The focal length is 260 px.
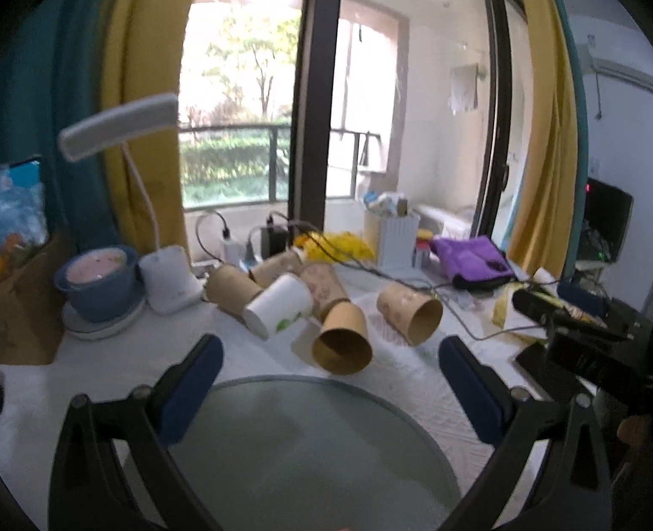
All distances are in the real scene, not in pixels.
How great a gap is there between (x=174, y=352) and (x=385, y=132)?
230.6cm

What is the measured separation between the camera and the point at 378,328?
0.38m

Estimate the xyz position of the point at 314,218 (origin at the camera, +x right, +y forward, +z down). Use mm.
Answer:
(-28, 603, -110)

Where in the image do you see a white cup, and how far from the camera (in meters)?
[278,309], 0.337 meters

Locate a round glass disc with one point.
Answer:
(314,450)

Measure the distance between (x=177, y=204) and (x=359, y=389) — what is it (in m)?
0.40

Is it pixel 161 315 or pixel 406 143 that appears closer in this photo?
pixel 161 315

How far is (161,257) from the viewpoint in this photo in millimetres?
384

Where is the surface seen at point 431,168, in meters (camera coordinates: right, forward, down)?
(1.000, 2.228, -0.925)

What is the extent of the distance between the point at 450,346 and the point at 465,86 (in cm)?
213.5

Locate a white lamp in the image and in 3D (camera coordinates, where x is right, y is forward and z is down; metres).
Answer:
(166, 280), at (-0.273, 0.383, 0.025)

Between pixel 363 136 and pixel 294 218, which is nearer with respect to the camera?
pixel 294 218

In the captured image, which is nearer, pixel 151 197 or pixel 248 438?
pixel 248 438

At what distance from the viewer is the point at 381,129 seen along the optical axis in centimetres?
204.7

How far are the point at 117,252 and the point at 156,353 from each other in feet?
0.67

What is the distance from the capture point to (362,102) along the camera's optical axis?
75.38 inches

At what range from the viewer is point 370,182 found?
2.21 m

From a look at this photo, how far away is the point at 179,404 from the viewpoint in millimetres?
69

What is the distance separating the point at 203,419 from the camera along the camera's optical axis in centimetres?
21.5

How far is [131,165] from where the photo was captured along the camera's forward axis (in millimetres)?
253
